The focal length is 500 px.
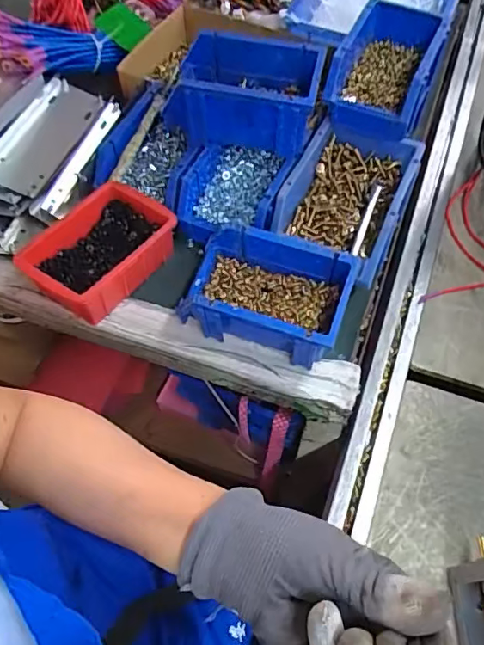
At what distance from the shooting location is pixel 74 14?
0.705 metres

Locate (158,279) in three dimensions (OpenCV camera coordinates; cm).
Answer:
(-9.9, -5.0, 61.5)

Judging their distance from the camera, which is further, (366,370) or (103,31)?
(103,31)

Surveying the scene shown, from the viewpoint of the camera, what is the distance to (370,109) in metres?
0.569

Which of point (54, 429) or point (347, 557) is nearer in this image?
point (347, 557)

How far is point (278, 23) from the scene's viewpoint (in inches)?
29.50

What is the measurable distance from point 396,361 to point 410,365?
15 millimetres

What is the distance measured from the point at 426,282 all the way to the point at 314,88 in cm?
25.0

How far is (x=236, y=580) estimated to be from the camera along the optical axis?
0.263m

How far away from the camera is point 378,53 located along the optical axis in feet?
2.081

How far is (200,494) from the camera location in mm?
302

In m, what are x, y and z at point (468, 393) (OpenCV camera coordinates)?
(0.243, 0.077, 0.523)

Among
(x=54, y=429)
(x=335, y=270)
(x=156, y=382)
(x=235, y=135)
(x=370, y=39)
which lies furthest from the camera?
(x=156, y=382)

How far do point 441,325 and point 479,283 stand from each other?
8.0 cm

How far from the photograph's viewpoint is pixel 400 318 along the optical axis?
0.587m

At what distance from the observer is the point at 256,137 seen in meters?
0.558

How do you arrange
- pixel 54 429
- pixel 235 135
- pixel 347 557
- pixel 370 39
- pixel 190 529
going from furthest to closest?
pixel 370 39, pixel 235 135, pixel 54 429, pixel 190 529, pixel 347 557

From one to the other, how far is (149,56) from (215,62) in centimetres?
14.6

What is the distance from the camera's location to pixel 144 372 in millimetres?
918

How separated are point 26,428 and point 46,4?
0.609 metres

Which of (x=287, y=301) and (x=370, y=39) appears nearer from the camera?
(x=287, y=301)

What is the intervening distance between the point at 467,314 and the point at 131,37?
21.96 inches

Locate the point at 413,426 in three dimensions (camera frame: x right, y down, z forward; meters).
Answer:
(0.177, 0.107, 0.504)
